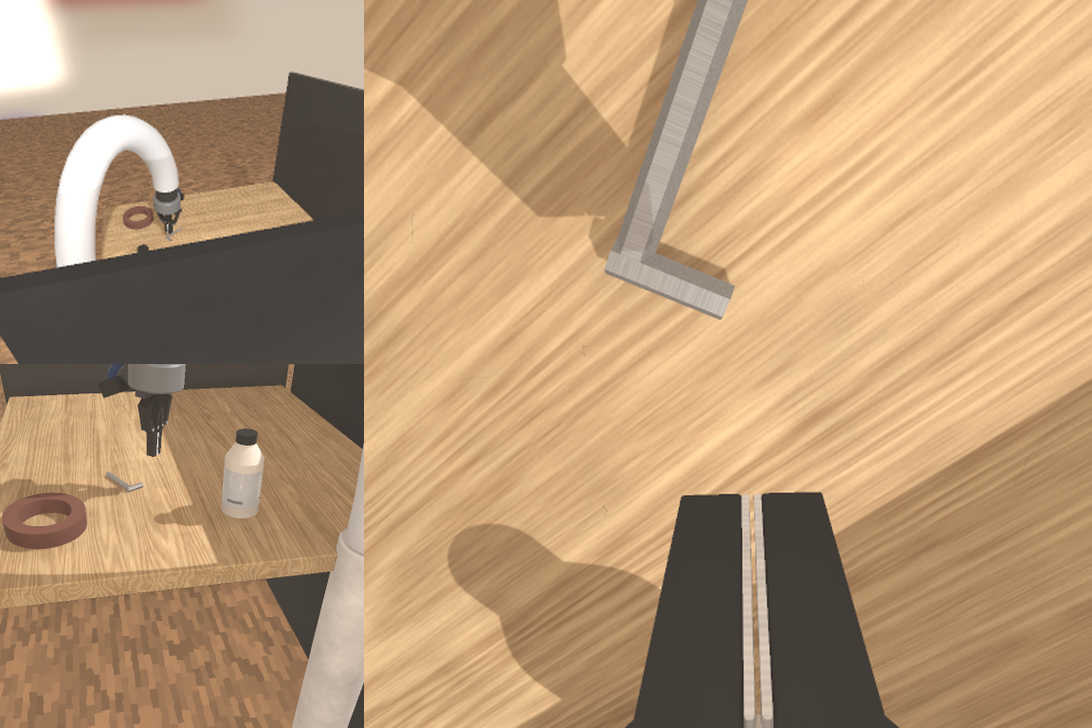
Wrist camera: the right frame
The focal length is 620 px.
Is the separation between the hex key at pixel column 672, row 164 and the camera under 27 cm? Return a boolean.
True

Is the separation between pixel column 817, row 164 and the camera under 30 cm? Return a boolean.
True

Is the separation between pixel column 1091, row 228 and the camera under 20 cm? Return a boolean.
True

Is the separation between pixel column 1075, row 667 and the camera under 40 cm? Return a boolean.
True

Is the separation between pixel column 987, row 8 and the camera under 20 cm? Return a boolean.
True

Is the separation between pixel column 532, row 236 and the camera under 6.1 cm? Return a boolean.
False

